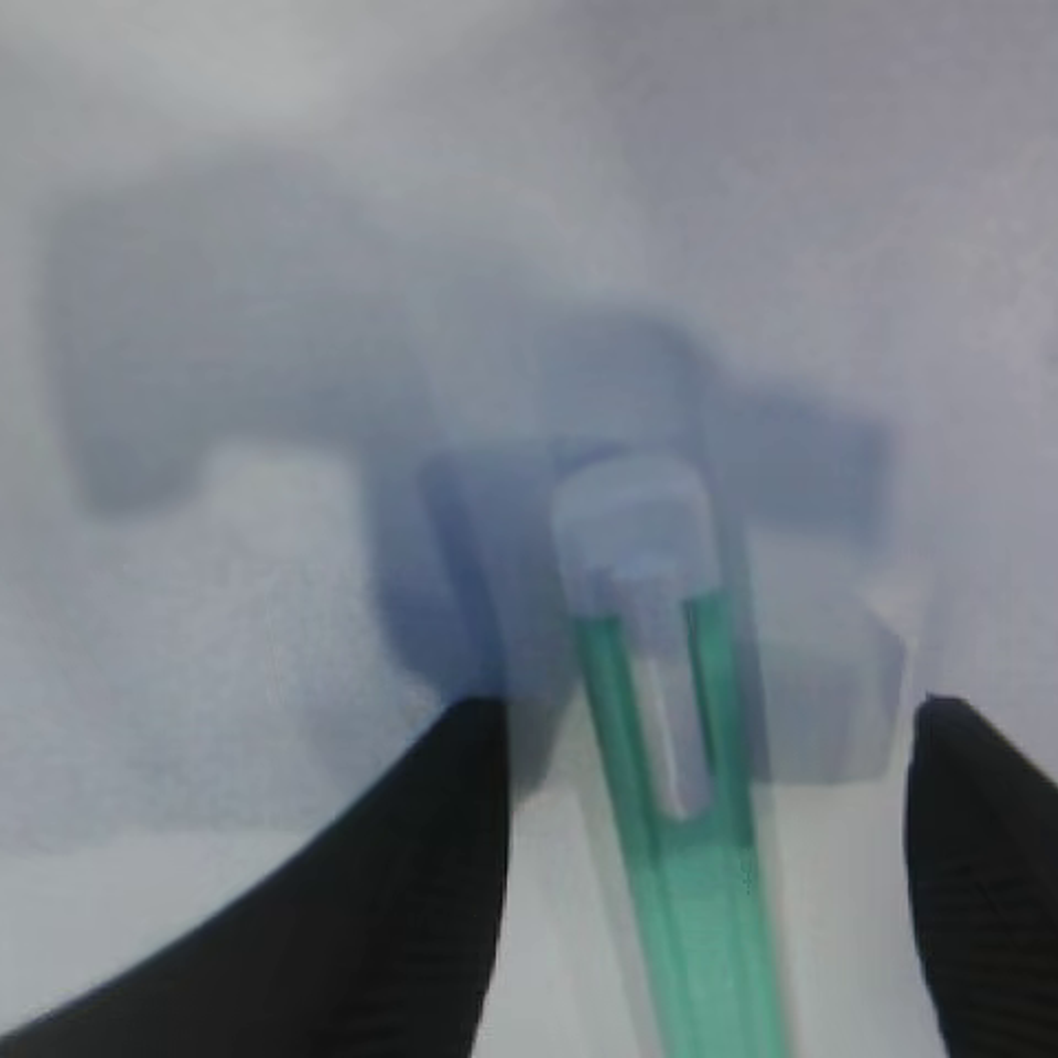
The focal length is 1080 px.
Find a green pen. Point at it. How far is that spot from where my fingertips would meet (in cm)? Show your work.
Where the fingertips would meet: at (709, 777), depth: about 12.0 cm
Green pen: at (635, 538), depth: about 10.2 cm
Forward = object depth - fingertip depth = 10.2 - 12.0 = -1.8 cm
Right of the fingertips: about -0.7 cm
Down from the fingertips: about -2.7 cm
Total distance = sqrt(forward^2 + right^2 + down^2) = sqrt((-1.8)^2 + (-0.7)^2 + (-2.7)^2) = 3.3 cm
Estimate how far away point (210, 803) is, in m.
0.12
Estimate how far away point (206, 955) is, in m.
0.07
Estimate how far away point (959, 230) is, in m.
0.10
